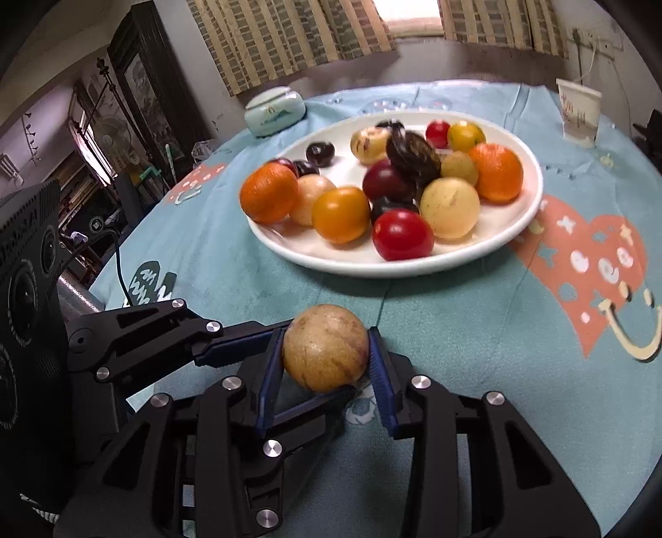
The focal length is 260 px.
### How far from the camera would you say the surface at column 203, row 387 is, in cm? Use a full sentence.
The distance from the camera to the surface at column 203, row 387 is 14.5 cm.

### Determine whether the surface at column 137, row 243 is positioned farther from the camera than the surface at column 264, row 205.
yes

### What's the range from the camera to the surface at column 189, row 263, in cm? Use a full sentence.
In camera coordinates, the surface at column 189, row 263 has a depth of 24.4 cm.

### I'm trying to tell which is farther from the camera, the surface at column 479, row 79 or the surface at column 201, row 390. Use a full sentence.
Of the surface at column 479, row 79 and the surface at column 201, row 390, the more distant from the viewpoint is the surface at column 479, row 79.

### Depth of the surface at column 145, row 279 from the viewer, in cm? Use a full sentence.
The surface at column 145, row 279 is at a depth of 25.7 cm.

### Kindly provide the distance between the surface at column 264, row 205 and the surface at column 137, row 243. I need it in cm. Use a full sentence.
Taking depth into account, the surface at column 264, row 205 and the surface at column 137, row 243 are 34.4 cm apart.

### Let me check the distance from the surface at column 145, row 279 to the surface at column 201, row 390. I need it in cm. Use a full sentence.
The segment joining the surface at column 145, row 279 and the surface at column 201, row 390 has a length of 19.4 cm.

